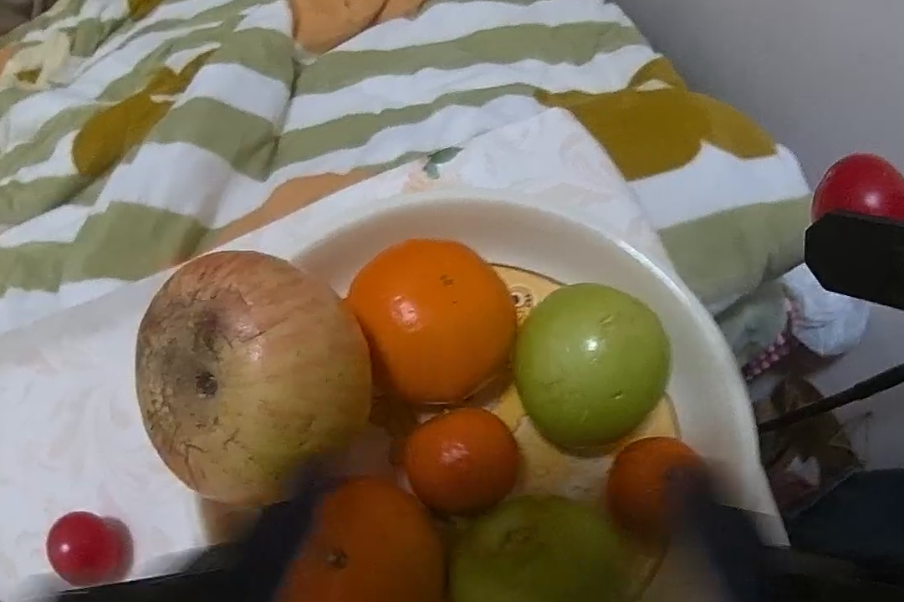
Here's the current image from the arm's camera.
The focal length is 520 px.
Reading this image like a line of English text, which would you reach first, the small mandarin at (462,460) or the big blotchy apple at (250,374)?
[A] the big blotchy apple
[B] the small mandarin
A
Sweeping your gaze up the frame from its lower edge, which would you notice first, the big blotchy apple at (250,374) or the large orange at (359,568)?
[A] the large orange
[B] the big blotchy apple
A
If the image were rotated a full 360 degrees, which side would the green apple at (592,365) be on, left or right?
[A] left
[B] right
B
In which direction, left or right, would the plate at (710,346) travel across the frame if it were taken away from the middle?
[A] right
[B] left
A
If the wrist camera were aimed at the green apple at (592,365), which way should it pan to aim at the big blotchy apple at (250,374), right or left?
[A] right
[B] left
B
